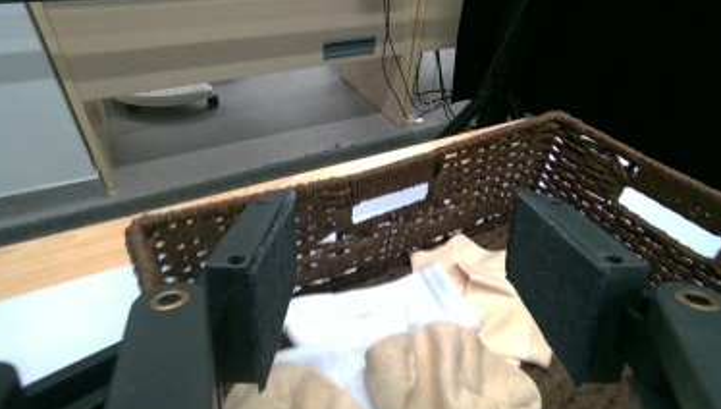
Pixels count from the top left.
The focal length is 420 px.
Camera-to-surface at x=85, y=85 range, in metres? Leave out the unit. Answer: 1.23
Camera-to-surface at x=660, y=145 range, in metres? Leave out the unit. Answer: 1.24
Camera-to-surface at x=444, y=47 range, in metres? Leave out the unit. Answer: 1.74
Camera-to-surface at x=349, y=120 range, in metres? Leave out the unit. Answer: 1.89
Camera-to-surface at x=332, y=263 range, in metres? Leave out the unit. Answer: 0.35
Camera-to-surface at x=427, y=315 range, in metres? Leave out the unit. Answer: 0.34
